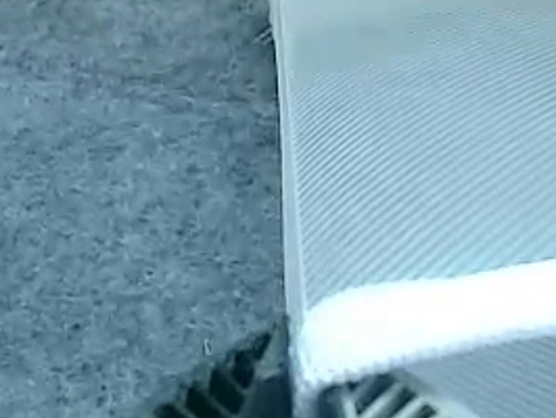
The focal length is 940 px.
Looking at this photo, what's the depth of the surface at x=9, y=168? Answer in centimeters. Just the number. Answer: 29.3
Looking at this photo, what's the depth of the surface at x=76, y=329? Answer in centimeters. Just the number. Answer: 26.8
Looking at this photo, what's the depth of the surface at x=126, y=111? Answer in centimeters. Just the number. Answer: 29.5
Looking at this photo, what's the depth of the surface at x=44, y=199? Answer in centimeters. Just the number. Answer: 28.6
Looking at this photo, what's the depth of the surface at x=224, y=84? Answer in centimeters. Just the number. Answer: 29.4
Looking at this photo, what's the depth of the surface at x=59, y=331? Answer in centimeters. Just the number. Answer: 26.8
